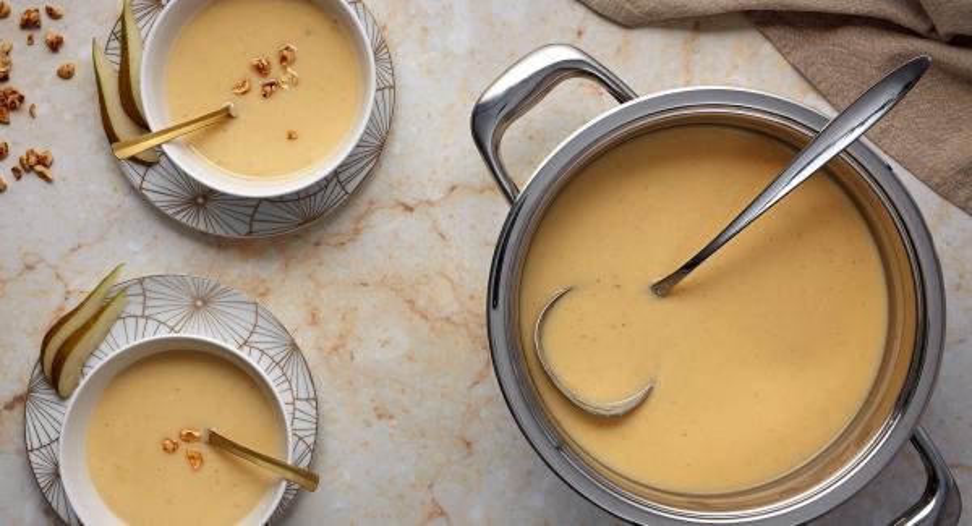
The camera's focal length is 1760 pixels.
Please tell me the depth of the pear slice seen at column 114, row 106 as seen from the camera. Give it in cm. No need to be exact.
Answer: 113
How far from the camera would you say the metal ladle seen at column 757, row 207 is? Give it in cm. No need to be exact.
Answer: 99
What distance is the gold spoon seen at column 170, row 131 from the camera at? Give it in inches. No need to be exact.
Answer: 43
